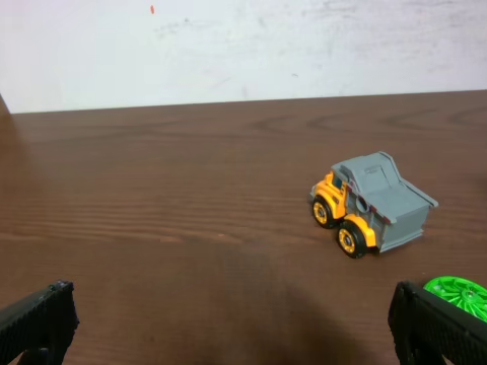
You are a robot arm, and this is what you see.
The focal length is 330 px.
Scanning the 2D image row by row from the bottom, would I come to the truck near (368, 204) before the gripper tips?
No.
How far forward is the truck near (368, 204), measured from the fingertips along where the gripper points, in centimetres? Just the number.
16.2
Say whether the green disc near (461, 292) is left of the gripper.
No.
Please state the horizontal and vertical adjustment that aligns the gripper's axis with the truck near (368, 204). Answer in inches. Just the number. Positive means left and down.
-4.5, 2.4
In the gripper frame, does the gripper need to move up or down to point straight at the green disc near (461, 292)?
down
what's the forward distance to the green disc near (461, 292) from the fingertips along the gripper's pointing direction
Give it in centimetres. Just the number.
10.5
